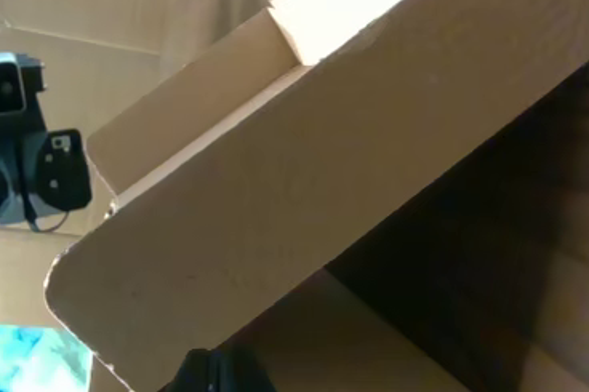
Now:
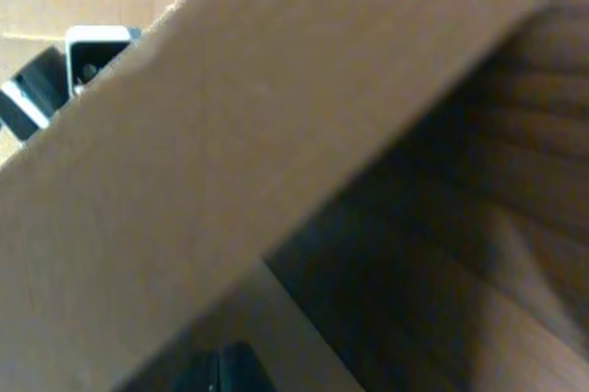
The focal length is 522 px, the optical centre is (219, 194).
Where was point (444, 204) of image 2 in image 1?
[515, 189]
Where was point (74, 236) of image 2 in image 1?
[292, 166]
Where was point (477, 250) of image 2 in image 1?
[545, 223]
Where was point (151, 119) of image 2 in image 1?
[360, 87]
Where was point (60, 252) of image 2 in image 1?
[280, 177]
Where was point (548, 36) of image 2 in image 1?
out of view
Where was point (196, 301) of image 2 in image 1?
[359, 230]
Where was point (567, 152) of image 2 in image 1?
out of view
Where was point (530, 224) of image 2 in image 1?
out of view
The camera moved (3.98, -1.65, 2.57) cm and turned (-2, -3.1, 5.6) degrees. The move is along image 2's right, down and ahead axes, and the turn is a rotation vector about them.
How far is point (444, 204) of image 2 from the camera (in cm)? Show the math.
Same point in image 1: (515, 189)
Lens distortion: small
Without the rotation = (515, 189) rotated by (2, 3.1, -5.6) degrees = (551, 139)
Parallax in x = 551 − 444 = 107 px
Pixels from centre = 551 − 219 = 332 px
Depth = (focal length × move right − pixels from centre × move ahead) ÷ parallax = (522 × 3.98 − 332 × 2.57) ÷ 107 = (2077.56 − 853.24) ÷ 107 = 1224.32 ÷ 107 = 11.4 cm
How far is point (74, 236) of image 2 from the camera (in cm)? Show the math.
Same point in image 1: (292, 166)
Lens distortion: small
Without the rotation = (292, 166) rotated by (2, 3.1, -5.6) degrees = (317, 139)
Parallax in x = 317 − 74 = 243 px
Pixels from centre = 317 − 219 = 98 px
Depth = (focal length × move right − pixels from centre × move ahead) ÷ parallax = (522 × 3.98 − 98 × 2.57) ÷ 243 = (2077.56 − 251.86) ÷ 243 = 1825.7 ÷ 243 = 7.5 cm
